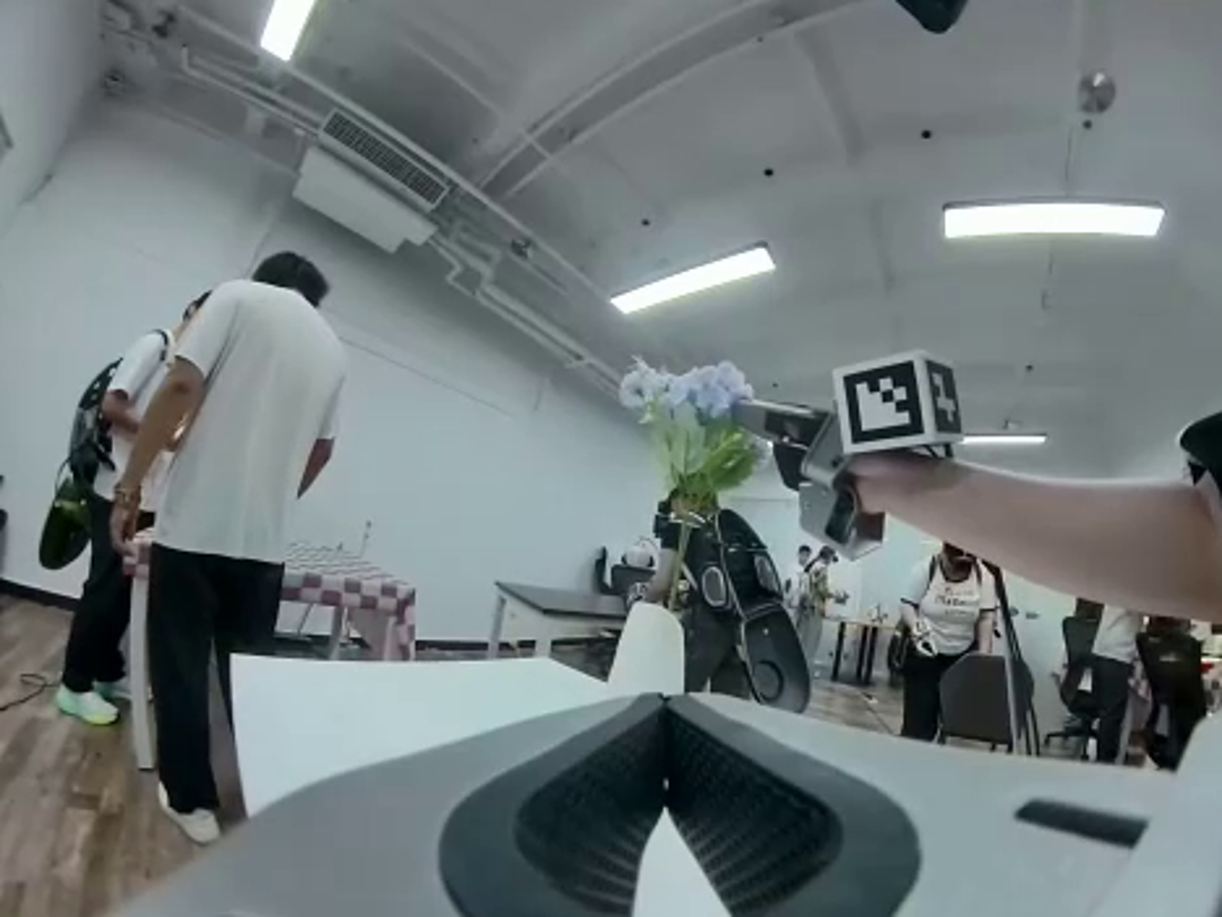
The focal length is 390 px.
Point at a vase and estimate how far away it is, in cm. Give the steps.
Position in the image: (648, 643)
Edges: (617, 647), (682, 647)
Apparent span = 682 - 617 = 65 px
Real span ~ 5.9 cm
Distance from the camera = focal length * real span / apparent span = 390 * 5.9 / 65 = 35.4 cm
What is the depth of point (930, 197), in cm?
193.4
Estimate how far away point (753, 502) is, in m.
5.789
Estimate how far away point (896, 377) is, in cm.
23.1
